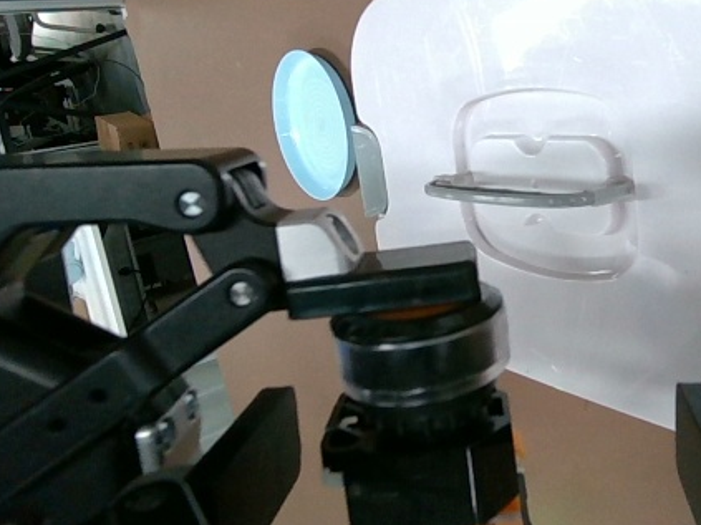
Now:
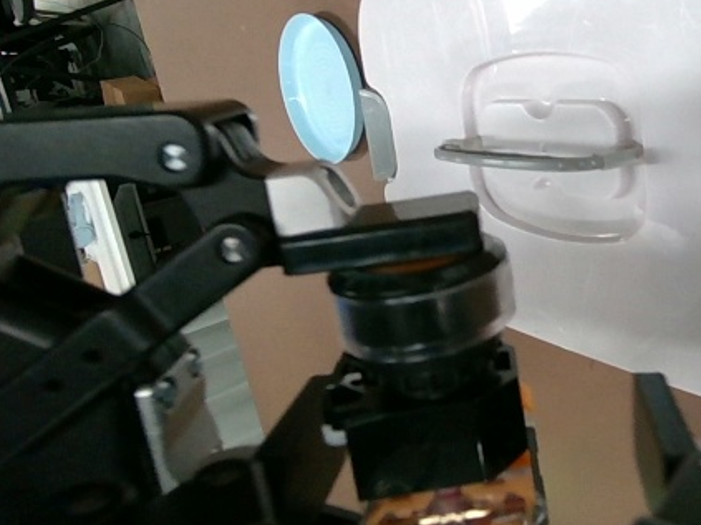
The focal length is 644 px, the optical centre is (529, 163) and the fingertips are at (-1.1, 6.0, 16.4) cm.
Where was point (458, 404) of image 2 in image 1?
[453, 449]
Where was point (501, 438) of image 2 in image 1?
[493, 482]
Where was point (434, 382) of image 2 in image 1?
[431, 426]
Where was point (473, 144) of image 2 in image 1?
[464, 180]
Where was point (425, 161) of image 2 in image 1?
[416, 197]
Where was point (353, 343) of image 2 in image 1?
[353, 387]
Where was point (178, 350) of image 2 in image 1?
[177, 391]
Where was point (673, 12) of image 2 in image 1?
[662, 48]
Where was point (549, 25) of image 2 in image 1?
[540, 61]
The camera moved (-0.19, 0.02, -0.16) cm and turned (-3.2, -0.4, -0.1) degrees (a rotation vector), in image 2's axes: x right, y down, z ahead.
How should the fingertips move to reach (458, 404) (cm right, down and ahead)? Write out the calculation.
Same point in image 1: (453, 449)
Lens distortion: small
Without the rotation = (453, 449) rotated by (3.2, 0.4, 0.1) degrees = (459, 407)
Disparity in y = 407 - 404 = 3 px, too small to triangulate
Estimated depth ≈ 14.5 cm
Right of the camera = (x - centre x) × depth / focal length = (458 - 529) × 14.5 / 644 = -1.6 cm
Down from the camera = (y - centre y) × depth / focal length = (404 - 163) × 14.5 / 644 = 5.4 cm
Offset = (right, down, depth) - fingertips = (-1.6, 5.4, 14.5) - (-1.1, 6.0, 16.4) = (-0.5, -0.6, -1.9) cm
Would the fingertips close on that exact spot? yes
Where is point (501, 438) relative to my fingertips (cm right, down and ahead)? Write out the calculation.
Same point in image 1: (493, 482)
Lens distortion: small
Without the rotation = (493, 482) rotated by (3.2, 0.4, 0.1) degrees = (498, 438)
Disparity in x = 498 - 501 = -3 px, too small to triangulate
Estimated depth ≈ 15.0 cm
Right of the camera = (x - centre x) × depth / focal length = (501 - 529) × 15.0 / 644 = -0.7 cm
Down from the camera = (y - centre y) × depth / focal length = (438 - 163) × 15.0 / 644 = 6.4 cm
Offset = (right, down, depth) - fingertips = (-0.7, 6.4, 15.0) - (-1.1, 6.0, 16.4) = (0.4, 0.4, -1.4) cm
Would the fingertips close on that exact spot? yes
